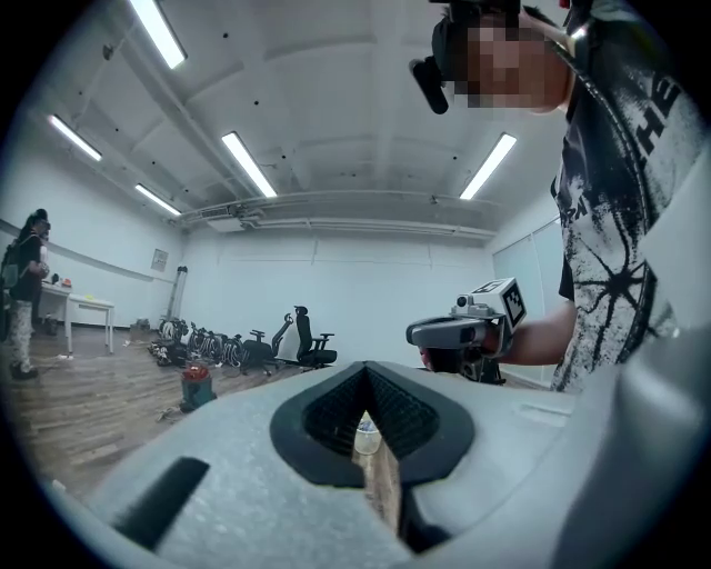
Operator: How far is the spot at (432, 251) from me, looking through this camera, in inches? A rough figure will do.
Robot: It's roughly 133 in from the lens.
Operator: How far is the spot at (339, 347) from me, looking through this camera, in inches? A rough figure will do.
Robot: It's roughly 116 in from the lens.
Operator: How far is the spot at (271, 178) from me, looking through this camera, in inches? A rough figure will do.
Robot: It's roughly 110 in from the lens.
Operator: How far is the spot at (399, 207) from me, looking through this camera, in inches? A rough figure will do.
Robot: It's roughly 129 in from the lens.
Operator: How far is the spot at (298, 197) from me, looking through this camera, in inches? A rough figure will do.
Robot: It's roughly 120 in from the lens.
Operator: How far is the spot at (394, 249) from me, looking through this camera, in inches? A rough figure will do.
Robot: It's roughly 134 in from the lens.
